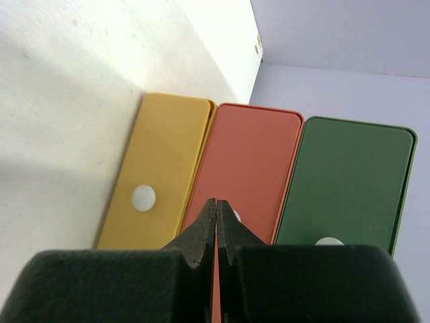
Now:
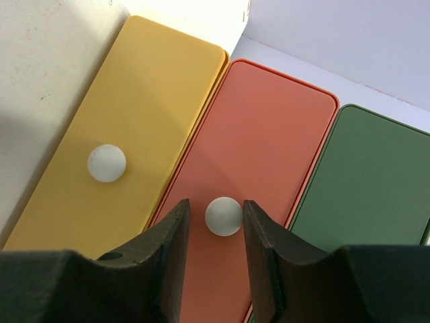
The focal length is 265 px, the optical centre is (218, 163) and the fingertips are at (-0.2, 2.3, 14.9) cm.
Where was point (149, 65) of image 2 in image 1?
[162, 124]
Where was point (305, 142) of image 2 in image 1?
[280, 156]
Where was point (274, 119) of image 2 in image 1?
[254, 143]
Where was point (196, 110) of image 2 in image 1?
[196, 150]
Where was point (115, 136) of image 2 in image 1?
[147, 179]
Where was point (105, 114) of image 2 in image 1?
[138, 164]
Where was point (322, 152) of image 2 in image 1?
[296, 160]
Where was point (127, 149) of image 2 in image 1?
[155, 186]
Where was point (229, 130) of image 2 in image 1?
[222, 158]
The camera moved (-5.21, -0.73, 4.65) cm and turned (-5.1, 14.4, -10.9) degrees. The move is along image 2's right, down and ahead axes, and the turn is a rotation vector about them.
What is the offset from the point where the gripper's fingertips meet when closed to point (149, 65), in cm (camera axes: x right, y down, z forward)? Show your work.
Same point in image 1: (162, 124)
Lens distortion: small
Corrected for the turn = (162, 124) rotated by (5.1, -14.4, 10.9) degrees = (97, 77)
Parallax in x = 97 − 149 = -52 px
Pixels from centre = 97 − 218 = -121 px
Depth = (focal length × move right − pixels from centre × move ahead) ÷ parallax = (265 × (-5.21) − (-121) × 4.65) ÷ (-52) = (-1380.65 − (-562.65)) ÷ (-52) = -818 ÷ (-52) = 15.7 cm
Right of the camera = (x − centre x) × depth ÷ focal length = (149 − 218) × 15.7 ÷ 265 = -4.1 cm
Down from the camera = (y − centre y) × depth ÷ focal length = (65 − 163) × 15.7 ÷ 265 = -5.8 cm
From the fingertips = (right, down, depth) − fingertips = (-4.1, -5.8, 15.7) − (-0.2, 2.3, 14.9) = (-3.9, -8.1, 0.8) cm
Is that point where the fingertips would close? no
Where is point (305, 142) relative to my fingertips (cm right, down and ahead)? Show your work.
Same point in image 1: (280, 156)
Lens distortion: small
Corrected for the turn = (280, 156) rotated by (5.1, -14.4, 10.9) degrees = (215, 138)
Parallax in x = 215 − 305 = -90 px
Pixels from centre = 215 − 218 = -3 px
Depth = (focal length × move right − pixels from centre × move ahead) ÷ parallax = (265 × (-5.21) − (-3) × 4.65) ÷ (-90) = (-1380.65 − (-13.95)) ÷ (-90) = -1366.7 ÷ (-90) = 15.2 cm
Right of the camera = (x − centre x) × depth ÷ focal length = (305 − 218) × 15.2 ÷ 265 = 5.0 cm
Down from the camera = (y − centre y) × depth ÷ focal length = (142 − 163) × 15.2 ÷ 265 = -1.2 cm
From the fingertips = (right, down, depth) − fingertips = (5.0, -1.2, 15.2) − (-0.2, 2.3, 14.9) = (5.2, -3.5, 0.3) cm
Is that point where the fingertips would close? no
